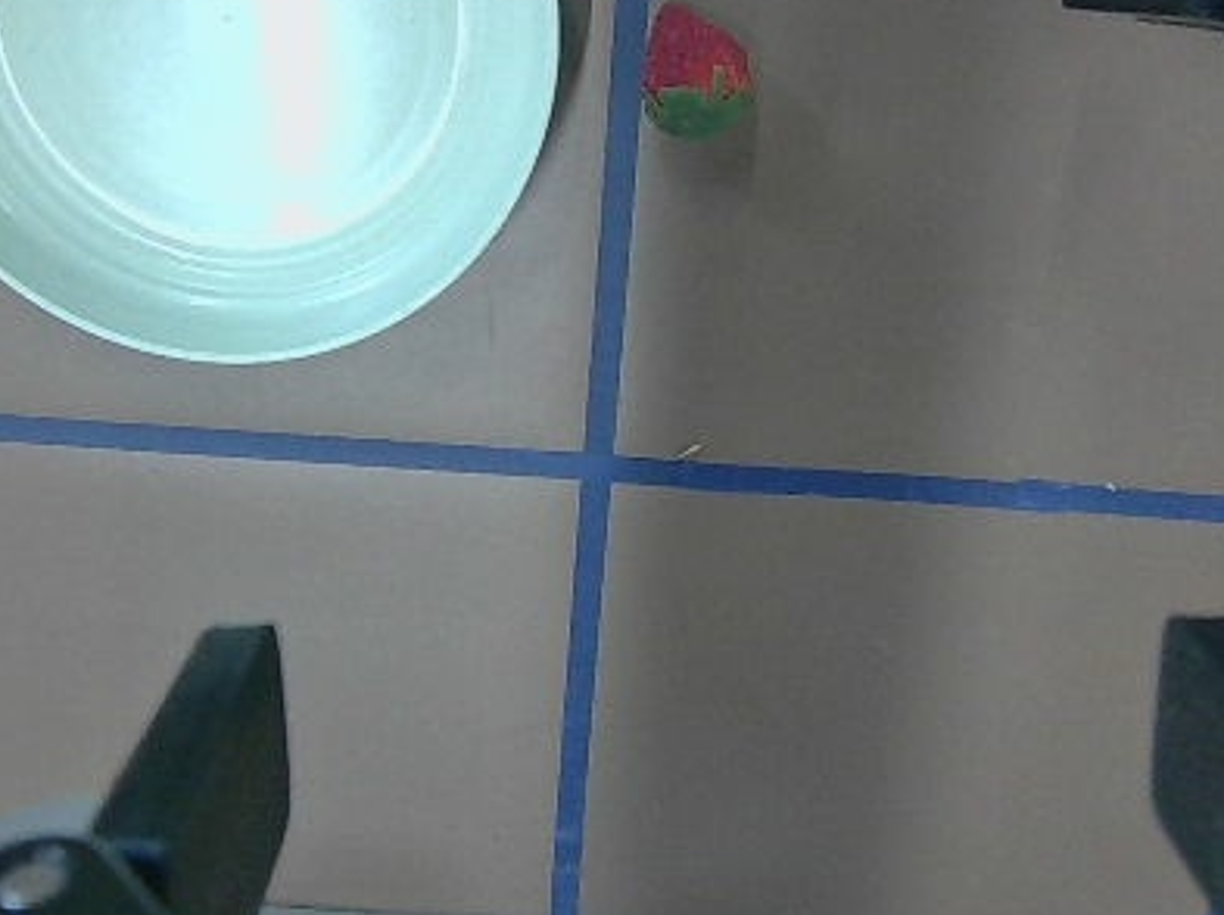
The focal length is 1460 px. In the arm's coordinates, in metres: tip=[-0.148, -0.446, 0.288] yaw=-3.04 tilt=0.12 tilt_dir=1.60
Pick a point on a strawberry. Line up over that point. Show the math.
Strawberry: pixel (696, 66)
Spot straight below the gripper: (681, 134)
Gap right in the image ≈ 0.004 m
Gap up in the image ≈ 0.020 m
Image right, in the arm's axes = (cos(yaw), sin(yaw)) = (cos(-3.04), sin(-3.04)) = (-0.995, -0.101)
Image up, in the arm's axes = (-sin(yaw), cos(yaw)) = (0.101, -0.995)
Move = gap right × image right + gap up × image up = 0.004 × (-0.995, -0.101) + 0.020 × (0.101, -0.995) = (-0.002, -0.020) m
New position = tip + move = (-0.148, -0.446) + (-0.002, -0.020) = (-0.150, -0.466) m
Distance to move = √((-0.002)² + (-0.020)²) = 0.02010 m
Already lined up (within 0.02 m)? 0.02010 ≥ 0.02, so no
